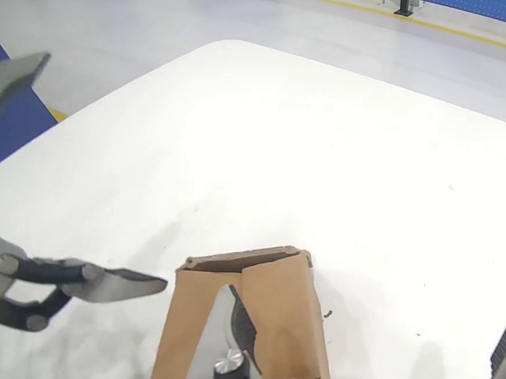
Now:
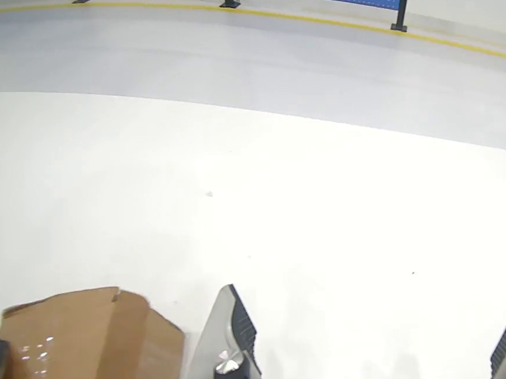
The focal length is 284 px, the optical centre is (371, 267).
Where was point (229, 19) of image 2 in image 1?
[400, 25]
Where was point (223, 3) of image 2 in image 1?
[398, 10]
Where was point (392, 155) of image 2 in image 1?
out of view
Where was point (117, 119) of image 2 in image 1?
[357, 94]
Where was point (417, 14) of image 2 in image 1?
out of view
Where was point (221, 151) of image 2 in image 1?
[455, 146]
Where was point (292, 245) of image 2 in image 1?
out of view
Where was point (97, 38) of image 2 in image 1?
[281, 23]
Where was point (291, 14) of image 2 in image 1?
[456, 29]
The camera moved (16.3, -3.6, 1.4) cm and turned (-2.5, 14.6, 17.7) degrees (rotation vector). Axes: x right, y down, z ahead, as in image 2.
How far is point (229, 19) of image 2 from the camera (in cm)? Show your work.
Same point in image 1: (400, 25)
Lens distortion: too large to triangulate
Estimated depth ≈ 219.5 cm
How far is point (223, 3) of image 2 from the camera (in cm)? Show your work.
Same point in image 1: (398, 10)
Lens distortion: too large to triangulate
Estimated depth ≈ 234.7 cm
